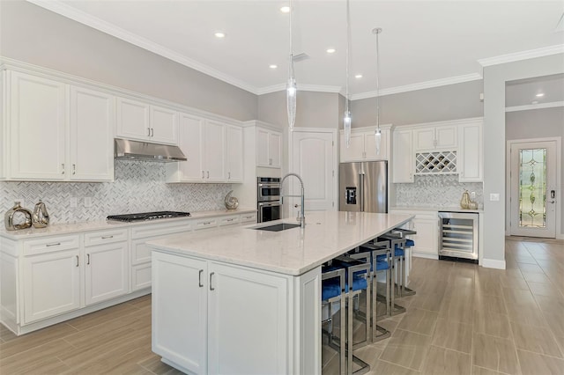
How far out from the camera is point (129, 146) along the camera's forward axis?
11.5 ft

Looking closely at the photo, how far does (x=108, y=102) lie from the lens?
3.40m

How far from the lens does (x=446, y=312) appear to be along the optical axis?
3.13 m

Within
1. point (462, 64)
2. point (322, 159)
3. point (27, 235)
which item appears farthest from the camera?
point (322, 159)

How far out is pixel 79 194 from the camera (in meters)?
3.45

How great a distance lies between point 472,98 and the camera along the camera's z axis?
212 inches

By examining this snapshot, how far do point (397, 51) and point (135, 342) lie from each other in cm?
470

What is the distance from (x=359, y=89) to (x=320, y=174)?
1.90 meters

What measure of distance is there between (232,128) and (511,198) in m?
7.03

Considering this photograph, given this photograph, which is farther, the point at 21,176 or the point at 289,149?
the point at 289,149

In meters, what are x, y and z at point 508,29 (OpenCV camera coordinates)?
(2.80, -1.95, 3.77)

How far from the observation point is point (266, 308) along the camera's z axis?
65.1 inches

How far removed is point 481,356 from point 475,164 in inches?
144

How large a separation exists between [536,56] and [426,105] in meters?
1.71

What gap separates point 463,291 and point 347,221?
1756 millimetres

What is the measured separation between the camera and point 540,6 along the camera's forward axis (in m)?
3.28

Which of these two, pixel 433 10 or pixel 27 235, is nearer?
pixel 27 235

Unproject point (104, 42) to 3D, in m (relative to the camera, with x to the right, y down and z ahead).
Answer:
(-2.13, -1.74, 3.67)

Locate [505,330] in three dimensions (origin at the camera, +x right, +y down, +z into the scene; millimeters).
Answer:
(1995, 1279, 2734)

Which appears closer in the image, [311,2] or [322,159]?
[311,2]

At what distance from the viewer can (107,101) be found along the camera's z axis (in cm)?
339

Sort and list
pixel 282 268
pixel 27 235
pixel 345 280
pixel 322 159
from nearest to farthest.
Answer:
pixel 282 268
pixel 345 280
pixel 27 235
pixel 322 159

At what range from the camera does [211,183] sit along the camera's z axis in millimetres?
4984
